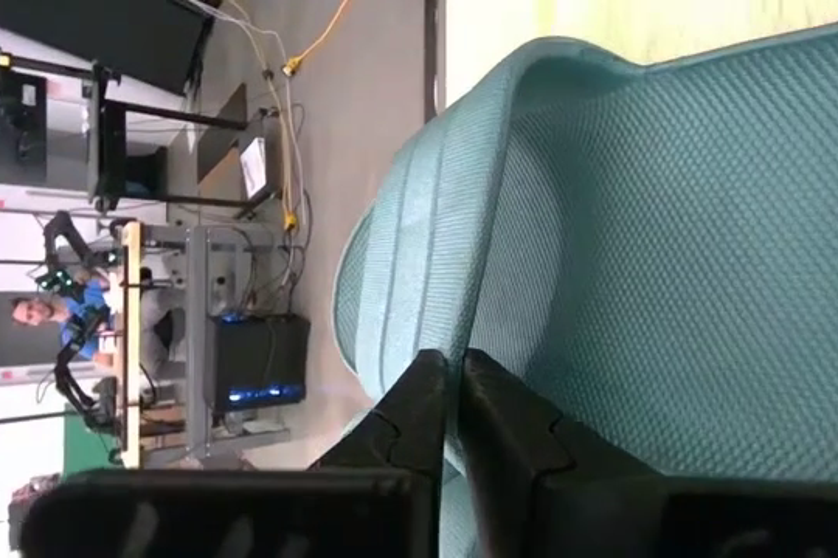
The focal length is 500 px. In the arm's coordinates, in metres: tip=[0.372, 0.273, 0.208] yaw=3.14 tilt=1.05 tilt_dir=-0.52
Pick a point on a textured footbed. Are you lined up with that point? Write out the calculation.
Textured footbed: at (651, 264)
Going straight down, the gripper lands at: (579, 364)
Gap right in the picture ≈ 0.019 m
Gap up in the picture ≈ 0.025 m
Picture right, in the arm's axes = (cos(yaw), sin(yaw)) = (cos(3.14), sin(3.14)) = (-1.000, 0.002)
Picture up, in the arm's axes = (-sin(yaw), cos(yaw)) = (-0.002, -1.000)
Move = gap right × picture right + gap up × picture up = 0.019 × (-1.000, 0.002) + 0.025 × (-0.002, -1.000) = (-0.019, -0.025) m
Goal = tip + move = (0.372, 0.273) + (-0.019, -0.025) = (0.353, 0.248) m
Distance to move = √((-0.019)² + (-0.025)²) = 0.031 m
Lined up (within 0.02 m)? 0.031 ≥ 0.02, so no
